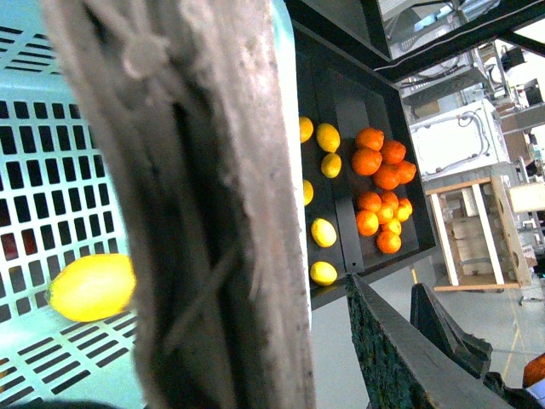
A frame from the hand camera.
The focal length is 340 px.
nearest to cam (the spot at (x=53, y=275)|the spot at (x=381, y=351)): The spot at (x=381, y=351)
distance camera to the spot at (x=369, y=341): 3.3 inches
camera range to the spot at (x=66, y=253): 11.9 inches
deeper object, the spot at (x=109, y=241) vs the spot at (x=383, y=342): The spot at (x=109, y=241)
